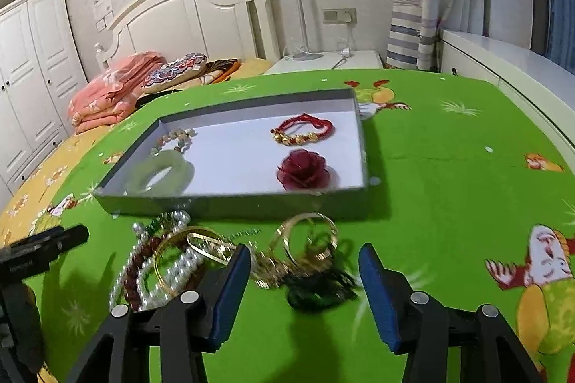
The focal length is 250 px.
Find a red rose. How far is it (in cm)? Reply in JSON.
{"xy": [303, 169], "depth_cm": 19.3}
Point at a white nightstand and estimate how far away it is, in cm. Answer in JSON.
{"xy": [368, 57], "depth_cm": 102.7}
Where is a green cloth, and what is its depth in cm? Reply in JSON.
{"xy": [457, 198], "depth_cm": 17.6}
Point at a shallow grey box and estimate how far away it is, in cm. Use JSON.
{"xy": [234, 155], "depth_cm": 25.9}
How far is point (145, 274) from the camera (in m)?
0.162
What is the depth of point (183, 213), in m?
0.189
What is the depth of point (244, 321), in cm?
13.3
